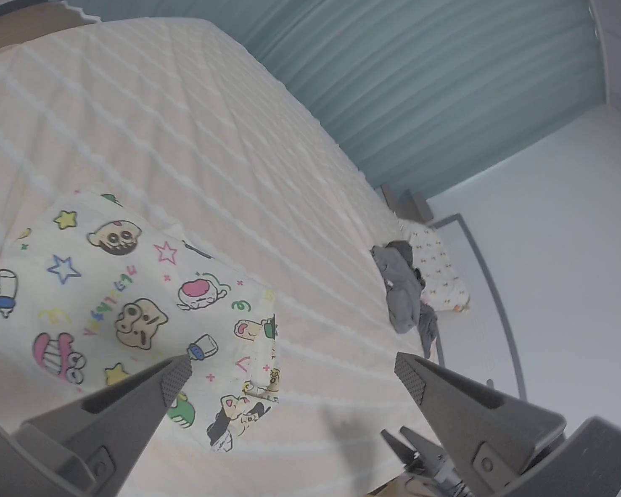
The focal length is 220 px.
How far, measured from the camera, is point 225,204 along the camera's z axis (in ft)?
1.148

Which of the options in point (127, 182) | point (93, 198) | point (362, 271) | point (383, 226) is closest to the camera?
point (93, 198)

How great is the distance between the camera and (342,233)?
68.6cm

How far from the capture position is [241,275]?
26.1 centimetres

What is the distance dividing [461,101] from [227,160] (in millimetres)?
1649

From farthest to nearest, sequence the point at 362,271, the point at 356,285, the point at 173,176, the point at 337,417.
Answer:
the point at 362,271 → the point at 356,285 → the point at 337,417 → the point at 173,176

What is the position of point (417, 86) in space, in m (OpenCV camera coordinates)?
(0.697, -1.020, 1.123)

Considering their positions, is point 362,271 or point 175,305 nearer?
point 175,305

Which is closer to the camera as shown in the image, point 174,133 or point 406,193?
point 174,133

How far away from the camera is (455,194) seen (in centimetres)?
168.4

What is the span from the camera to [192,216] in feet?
0.946

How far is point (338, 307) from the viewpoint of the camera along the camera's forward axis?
19.34 inches

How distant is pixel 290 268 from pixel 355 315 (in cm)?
23.0

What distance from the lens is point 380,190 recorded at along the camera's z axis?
1842 millimetres

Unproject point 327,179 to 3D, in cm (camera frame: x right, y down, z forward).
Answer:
(6.3, -25.0, 77.1)

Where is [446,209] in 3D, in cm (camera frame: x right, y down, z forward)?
(115.7, -33.2, 168.0)

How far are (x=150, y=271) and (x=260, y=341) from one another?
14.7cm

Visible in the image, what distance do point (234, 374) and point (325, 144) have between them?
1024mm

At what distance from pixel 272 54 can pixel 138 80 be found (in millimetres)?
1059

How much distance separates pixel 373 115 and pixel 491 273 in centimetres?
129.1

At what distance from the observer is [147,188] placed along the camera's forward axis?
0.243 meters

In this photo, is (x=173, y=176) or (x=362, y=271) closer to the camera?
(x=173, y=176)

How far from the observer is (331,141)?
112.4 centimetres
